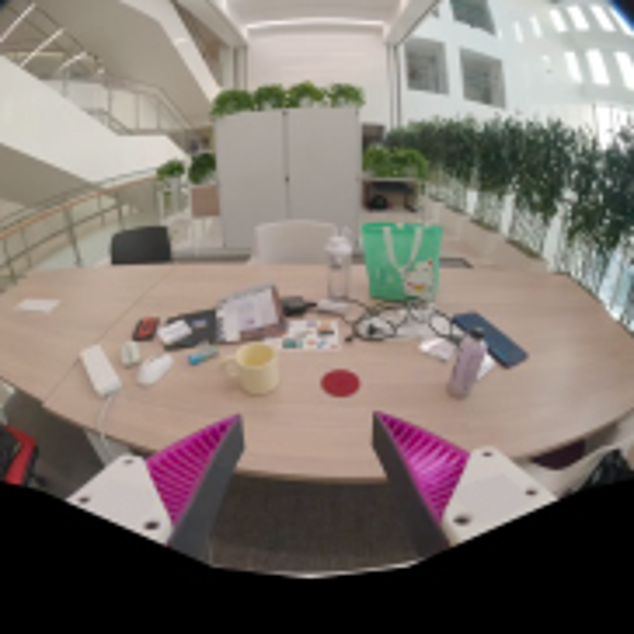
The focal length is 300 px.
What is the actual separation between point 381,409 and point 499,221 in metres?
3.671

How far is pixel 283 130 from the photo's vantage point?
271.9 centimetres

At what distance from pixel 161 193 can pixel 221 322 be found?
10.413ft

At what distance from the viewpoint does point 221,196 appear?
10.028 ft

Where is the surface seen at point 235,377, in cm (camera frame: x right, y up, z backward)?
(-19.7, -14.8, -70.7)

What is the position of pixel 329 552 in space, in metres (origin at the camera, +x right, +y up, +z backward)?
(0.063, -1.114, -1.104)

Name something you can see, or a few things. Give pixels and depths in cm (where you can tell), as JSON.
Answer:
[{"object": "red coaster", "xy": [339, 381], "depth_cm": 70.3}, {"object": "oval light-wood table", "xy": [130, 419], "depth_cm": 56.2}, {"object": "white remote-like slab", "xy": [102, 367], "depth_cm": 65.8}, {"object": "yellow cup", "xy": [259, 364]}]

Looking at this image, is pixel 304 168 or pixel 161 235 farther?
pixel 304 168

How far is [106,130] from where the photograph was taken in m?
2.884

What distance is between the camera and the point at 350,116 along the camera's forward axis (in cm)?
263.2

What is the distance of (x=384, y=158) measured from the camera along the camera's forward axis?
289.4 cm

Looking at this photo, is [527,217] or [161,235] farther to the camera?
[527,217]

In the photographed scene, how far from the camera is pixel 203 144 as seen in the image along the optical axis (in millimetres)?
6145

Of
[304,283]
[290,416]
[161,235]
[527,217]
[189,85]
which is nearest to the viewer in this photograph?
[290,416]

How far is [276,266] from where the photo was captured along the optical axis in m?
1.344

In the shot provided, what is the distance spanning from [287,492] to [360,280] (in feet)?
3.771

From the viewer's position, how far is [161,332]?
816 mm

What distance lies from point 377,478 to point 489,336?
58.7 centimetres
